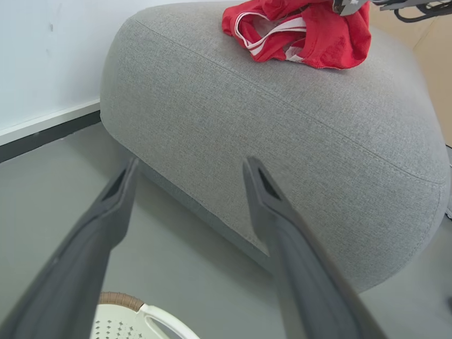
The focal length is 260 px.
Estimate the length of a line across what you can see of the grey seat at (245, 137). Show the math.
Physical span: about 51.1 cm
Opposite edges: (100, 109), (449, 176)
Span in the image = sqrt((449 - 100)^2 + (176 - 109)^2) = 355 px
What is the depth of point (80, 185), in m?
0.520
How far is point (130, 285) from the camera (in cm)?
41.6
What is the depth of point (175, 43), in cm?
36.9
